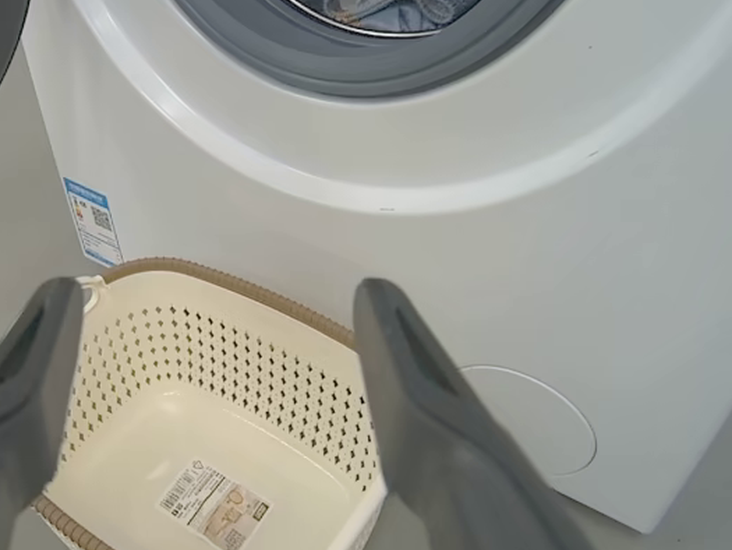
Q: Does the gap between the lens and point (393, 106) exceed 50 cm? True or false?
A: false
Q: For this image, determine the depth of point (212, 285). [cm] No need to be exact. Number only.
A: 54
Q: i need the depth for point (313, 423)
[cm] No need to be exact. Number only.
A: 56
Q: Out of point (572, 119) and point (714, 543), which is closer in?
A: point (572, 119)
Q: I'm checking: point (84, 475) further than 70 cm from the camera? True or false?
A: false
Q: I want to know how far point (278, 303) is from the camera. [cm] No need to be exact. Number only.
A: 52
